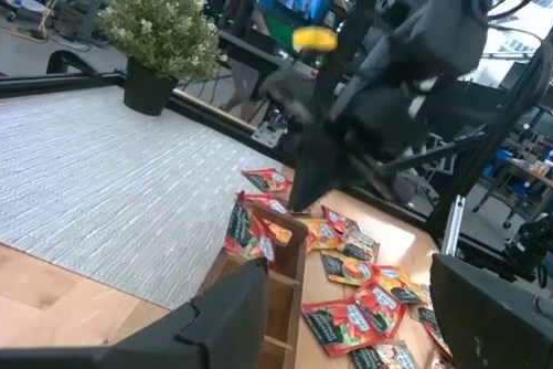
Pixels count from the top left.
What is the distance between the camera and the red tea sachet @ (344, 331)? 356 millimeters
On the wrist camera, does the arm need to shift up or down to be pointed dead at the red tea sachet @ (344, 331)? Down
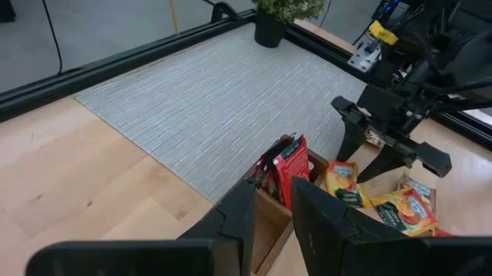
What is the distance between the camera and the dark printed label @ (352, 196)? 357 millimeters
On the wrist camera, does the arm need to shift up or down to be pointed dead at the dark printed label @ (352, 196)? Down
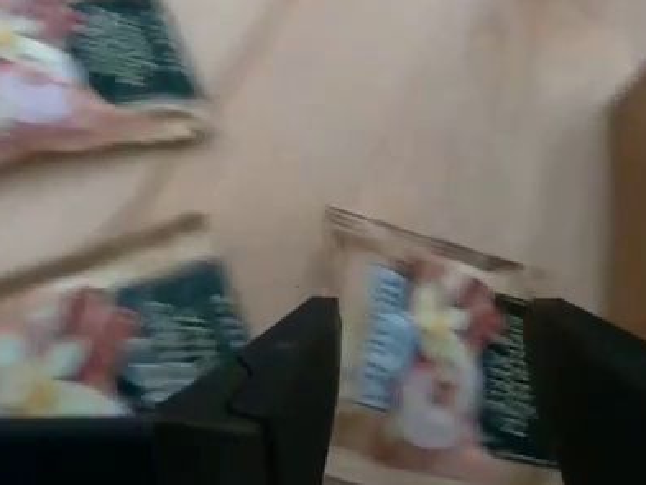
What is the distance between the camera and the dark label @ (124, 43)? 147 millimeters
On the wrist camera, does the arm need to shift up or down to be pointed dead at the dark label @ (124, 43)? Up
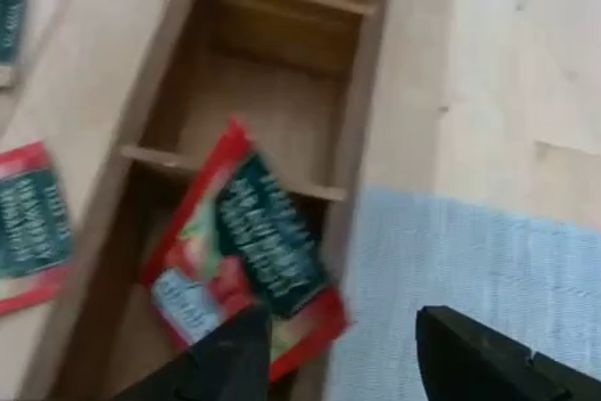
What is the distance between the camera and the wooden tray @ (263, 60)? 194 millimeters
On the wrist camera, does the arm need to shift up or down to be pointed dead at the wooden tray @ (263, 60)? Up
